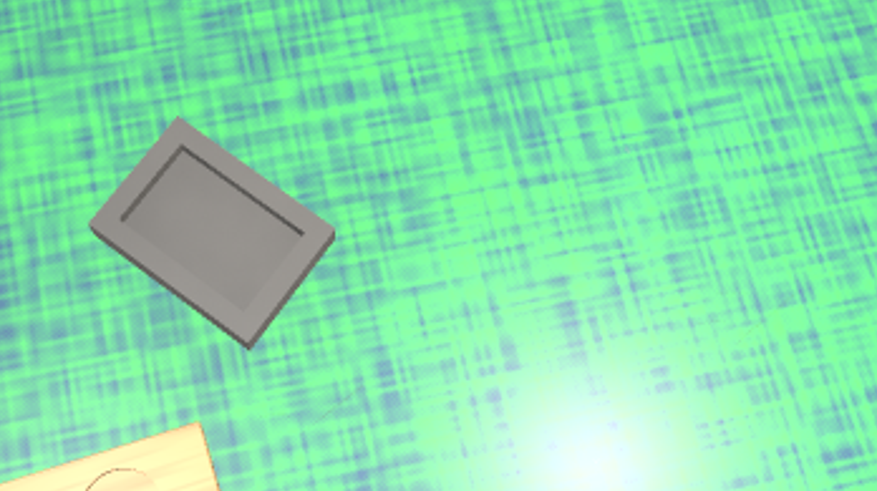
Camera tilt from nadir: 16°
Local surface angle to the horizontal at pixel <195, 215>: 0°
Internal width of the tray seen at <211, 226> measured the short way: 0.039 m
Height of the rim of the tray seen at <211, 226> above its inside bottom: 0.008 m
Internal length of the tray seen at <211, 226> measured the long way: 0.061 m
